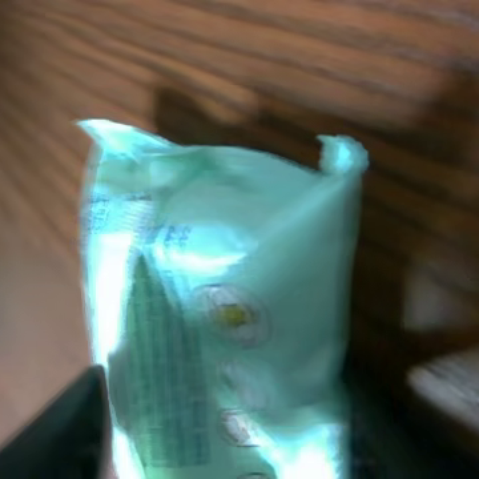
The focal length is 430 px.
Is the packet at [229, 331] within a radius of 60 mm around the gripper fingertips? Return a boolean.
true
